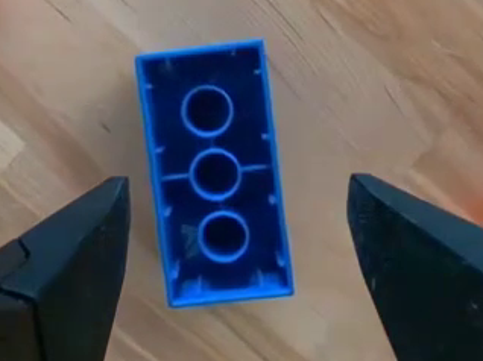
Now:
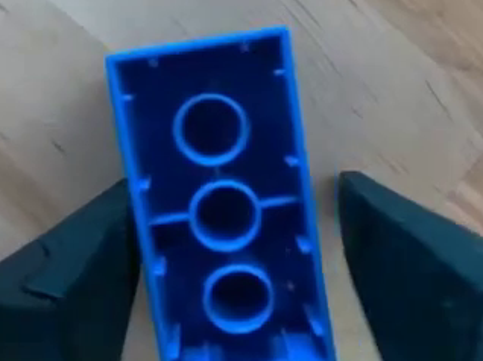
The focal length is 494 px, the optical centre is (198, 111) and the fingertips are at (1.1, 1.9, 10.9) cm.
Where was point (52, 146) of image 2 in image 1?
[99, 124]
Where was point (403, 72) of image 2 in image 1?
[367, 80]
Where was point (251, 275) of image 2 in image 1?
[233, 219]
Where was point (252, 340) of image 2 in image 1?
[234, 272]
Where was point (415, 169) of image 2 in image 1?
[376, 156]
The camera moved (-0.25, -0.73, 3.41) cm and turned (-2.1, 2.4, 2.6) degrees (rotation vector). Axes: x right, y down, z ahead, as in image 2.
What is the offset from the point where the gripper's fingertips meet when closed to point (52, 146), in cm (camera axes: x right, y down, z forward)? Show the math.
Same point in image 1: (99, 124)
Lens distortion: small
With the camera's turn undone = (99, 124) rotated by (2.1, -2.4, -2.6) degrees = (78, 111)
Parallax in y = 111 - 146 = -35 px
Pixels from centre = 111 - 111 = 0 px
Depth = (focal length × move down - pixels from centre × move ahead) / parallax = (494 × (-0.73) - 0 × 3.41) / (-35) = (-360.62 - 0) / (-35) = -360.62 / (-35) = 10.3 cm
Right of the camera = (x - centre x) × depth / focal length = (52 - 198) × 10.3 / 494 = -3.0 cm
Down from the camera = (y - centre y) × depth / focal length = (146 - 111) × 10.3 / 494 = 0.7 cm
Offset = (right, down, depth) - fingertips = (-3.0, 0.7, 10.3) - (1.1, 1.9, 10.9) = (-4.1, -1.2, -0.6) cm
Would closing now pinch that exact spot? maybe
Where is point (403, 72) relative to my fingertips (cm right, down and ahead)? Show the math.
Same point in image 1: (367, 80)
Lens distortion: small
With the camera's turn undone = (367, 80) rotated by (2.1, -2.4, -2.6) degrees = (343, 55)
Parallax in x = 343 - 403 = -60 px
Pixels from centre = 343 - 198 = 145 px
Depth = (focal length × move right - pixels from centre × move ahead) / parallax = (494 × (-0.25) - 145 × 3.41) / (-60) = (-123.5 - 494.45) / (-60) = -617.95 / (-60) = 10.3 cm
Right of the camera = (x - centre x) × depth / focal length = (403 - 198) × 10.3 / 494 = 4.3 cm
Down from the camera = (y - centre y) × depth / focal length = (72 - 111) × 10.3 / 494 = -0.8 cm
Offset = (right, down, depth) - fingertips = (4.3, -0.8, 10.3) - (1.1, 1.9, 10.9) = (3.2, -2.7, -0.6) cm
Would closing now pinch that exact spot? no
